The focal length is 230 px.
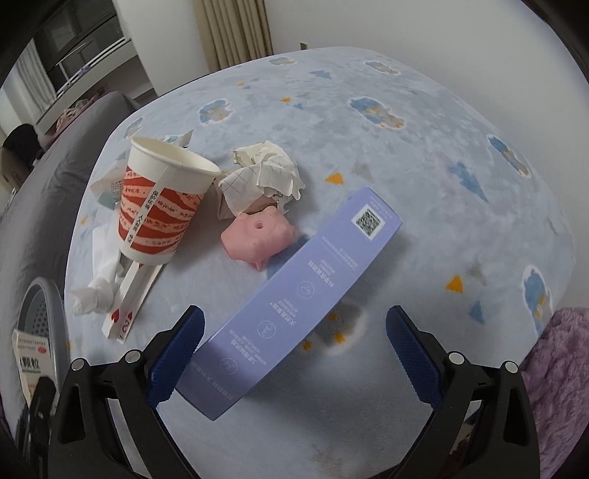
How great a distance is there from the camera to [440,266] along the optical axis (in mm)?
146

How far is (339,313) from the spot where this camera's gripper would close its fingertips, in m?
0.030

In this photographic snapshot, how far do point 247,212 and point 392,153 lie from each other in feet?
0.515

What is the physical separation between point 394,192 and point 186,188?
162mm

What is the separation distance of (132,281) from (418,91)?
0.463 meters

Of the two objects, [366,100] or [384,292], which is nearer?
[384,292]

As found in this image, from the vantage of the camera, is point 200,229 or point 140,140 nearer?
point 140,140

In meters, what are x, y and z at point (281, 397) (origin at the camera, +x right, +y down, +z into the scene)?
(-0.009, 0.091, 0.121)

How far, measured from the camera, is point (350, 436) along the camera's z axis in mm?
104

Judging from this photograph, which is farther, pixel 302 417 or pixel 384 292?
pixel 384 292

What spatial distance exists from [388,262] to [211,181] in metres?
0.136

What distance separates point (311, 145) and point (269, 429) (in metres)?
0.246

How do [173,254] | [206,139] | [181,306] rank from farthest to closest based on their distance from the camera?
[206,139] → [173,254] → [181,306]

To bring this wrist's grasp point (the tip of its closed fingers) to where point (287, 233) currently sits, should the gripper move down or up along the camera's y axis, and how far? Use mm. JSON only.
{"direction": "up", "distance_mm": 48}

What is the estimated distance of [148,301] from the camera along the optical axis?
0.157m

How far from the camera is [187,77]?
1.343m

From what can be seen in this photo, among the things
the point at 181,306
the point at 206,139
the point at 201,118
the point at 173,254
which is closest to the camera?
the point at 181,306

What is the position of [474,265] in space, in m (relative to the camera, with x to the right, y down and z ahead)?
(0.145, 0.011, 0.141)

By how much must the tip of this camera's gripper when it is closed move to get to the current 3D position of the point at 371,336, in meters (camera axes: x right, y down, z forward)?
(0.047, 0.018, 0.003)

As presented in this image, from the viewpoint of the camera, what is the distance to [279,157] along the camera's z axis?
0.545 ft

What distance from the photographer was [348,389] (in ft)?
0.391

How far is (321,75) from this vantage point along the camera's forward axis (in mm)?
303

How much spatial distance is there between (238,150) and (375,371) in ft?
0.697

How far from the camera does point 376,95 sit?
26.0 cm

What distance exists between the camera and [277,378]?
127mm

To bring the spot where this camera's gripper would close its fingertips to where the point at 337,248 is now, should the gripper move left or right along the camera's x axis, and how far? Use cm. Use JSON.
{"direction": "right", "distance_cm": 2.1}

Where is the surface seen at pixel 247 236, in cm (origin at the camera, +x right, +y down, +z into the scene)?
(-3.0, -1.0, 14.1)
